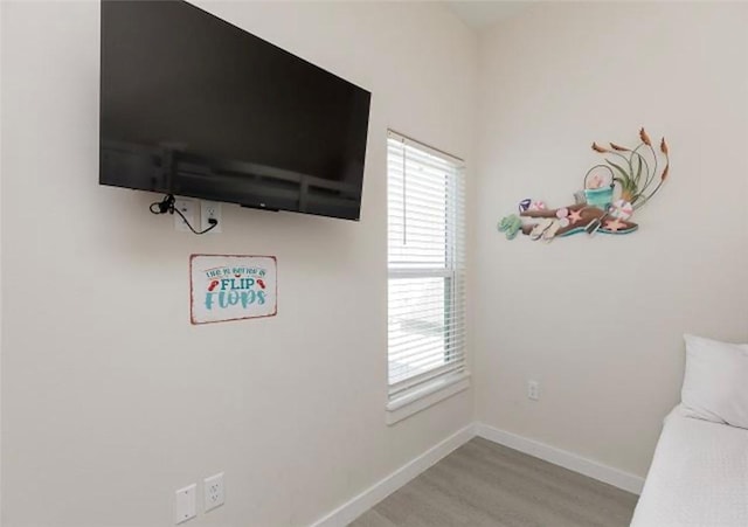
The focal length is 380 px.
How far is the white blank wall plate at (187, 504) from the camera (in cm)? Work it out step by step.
Edge pixels: (185, 486), (185, 522)
Real size ≈ 12.5 cm
Apparent size = 522 − 486 = 36 px
Depth = focal length × real size / apparent size = 380 × 12.5 / 36 = 131.9 cm
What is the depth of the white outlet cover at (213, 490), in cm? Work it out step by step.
Edge pixels: (213, 475), (214, 509)
Real size ≈ 12.6 cm
Apparent size = √((214 − 213)² + (509 − 475)²) = 34 px
Depth = focal length × real size / apparent size = 380 × 12.6 / 34 = 140.8 cm
